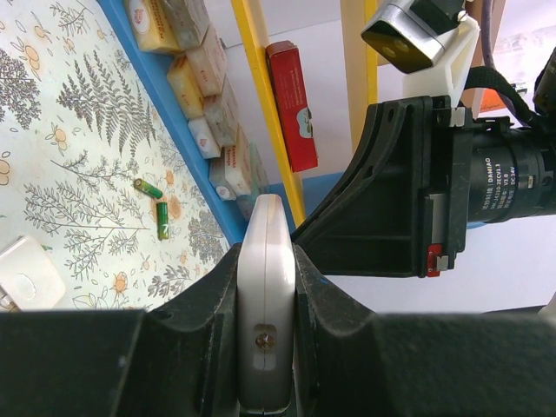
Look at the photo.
Checking: how far is point x=439, y=296 from my camera right now? Roughly is fine. Reply in plain English. -> The z-distance from the camera to point x=439, y=296 is 73 cm.
Please compute the straight-line distance between point x=434, y=101 and point x=94, y=44. Roughly is fine. Reply in plain English. -> Point x=94, y=44 lies at a distance from point x=434, y=101 of about 31 cm.
Is it the case that point x=434, y=101 lies farther from the camera than point x=234, y=355? -> Yes
What depth does the camera see point x=94, y=44 at? Roughly is fine. Reply in plain English. -> The distance between the camera and point x=94, y=44 comes out to 32 cm.
Is the separation between point x=236, y=293 and the camera under 6 cm? -> No
